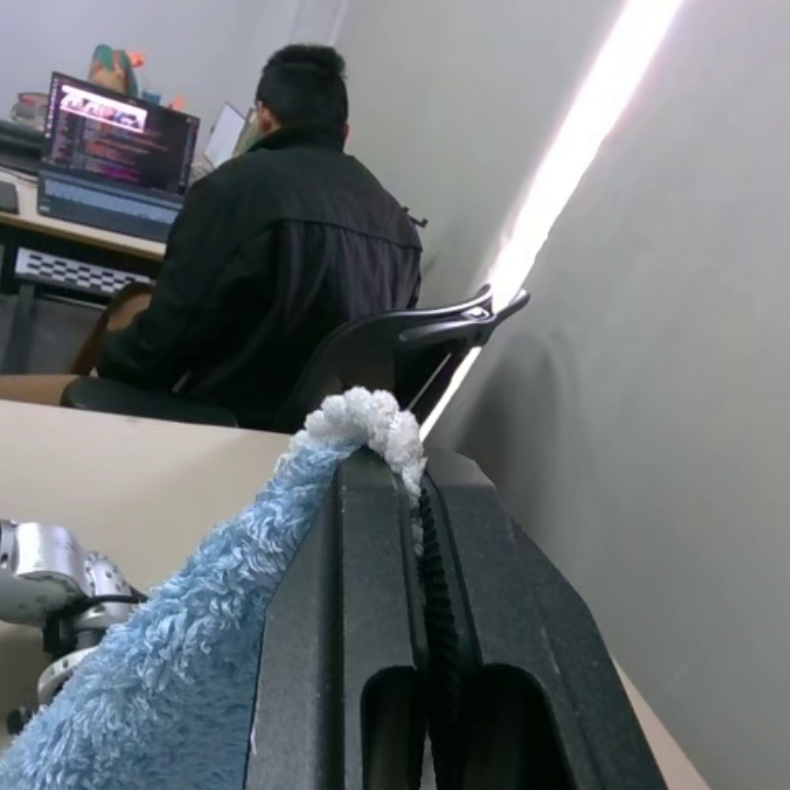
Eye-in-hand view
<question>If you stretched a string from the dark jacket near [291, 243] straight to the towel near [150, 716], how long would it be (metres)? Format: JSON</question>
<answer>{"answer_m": 0.884}</answer>
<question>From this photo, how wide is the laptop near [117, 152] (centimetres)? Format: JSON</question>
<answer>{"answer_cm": 29.1}</answer>
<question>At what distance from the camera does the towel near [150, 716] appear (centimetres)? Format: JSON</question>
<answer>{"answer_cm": 8.9}</answer>
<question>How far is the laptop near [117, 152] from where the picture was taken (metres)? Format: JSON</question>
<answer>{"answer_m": 1.358}</answer>
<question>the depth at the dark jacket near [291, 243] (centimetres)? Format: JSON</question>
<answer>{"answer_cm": 93.3}</answer>
